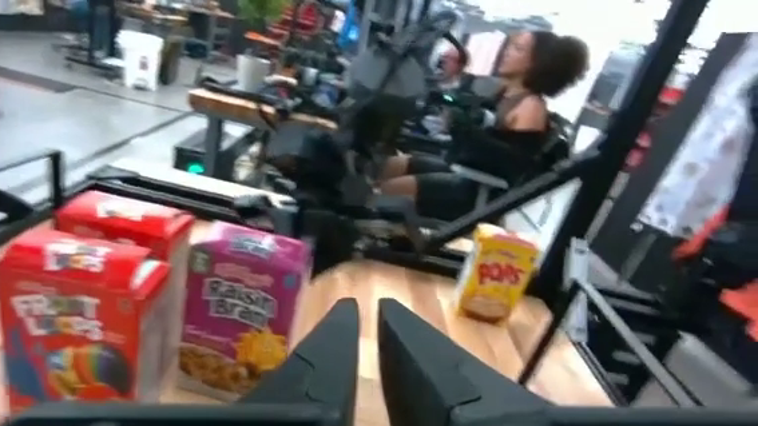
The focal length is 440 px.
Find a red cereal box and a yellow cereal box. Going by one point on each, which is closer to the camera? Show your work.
Red cereal box: pixel (79, 286), depth ≈ 21.4 cm
Yellow cereal box: pixel (497, 269), depth ≈ 54.9 cm
Compare the depths: 21.4 < 54.9
Closer to the camera: red cereal box
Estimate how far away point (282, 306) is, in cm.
27.4
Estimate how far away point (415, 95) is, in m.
0.36
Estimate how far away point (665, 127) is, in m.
2.82
